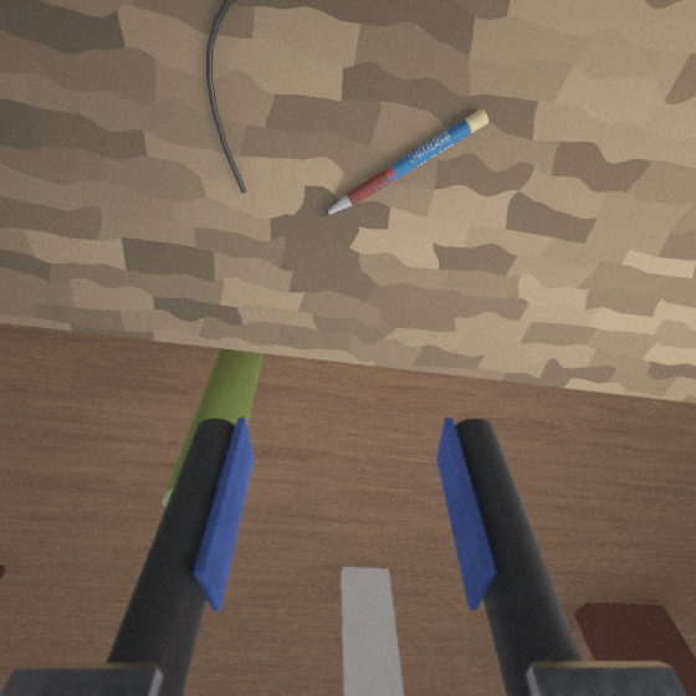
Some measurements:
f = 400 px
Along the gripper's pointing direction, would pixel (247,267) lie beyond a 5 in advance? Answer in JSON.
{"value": true}

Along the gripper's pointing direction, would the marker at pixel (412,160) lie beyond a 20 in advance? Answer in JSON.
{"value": false}

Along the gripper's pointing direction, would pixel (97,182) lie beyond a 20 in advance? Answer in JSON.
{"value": false}

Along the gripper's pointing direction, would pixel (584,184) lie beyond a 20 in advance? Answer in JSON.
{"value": false}

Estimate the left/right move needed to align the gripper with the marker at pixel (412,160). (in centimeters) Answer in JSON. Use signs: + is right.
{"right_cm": 5.3}

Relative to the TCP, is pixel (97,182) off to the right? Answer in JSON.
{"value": false}

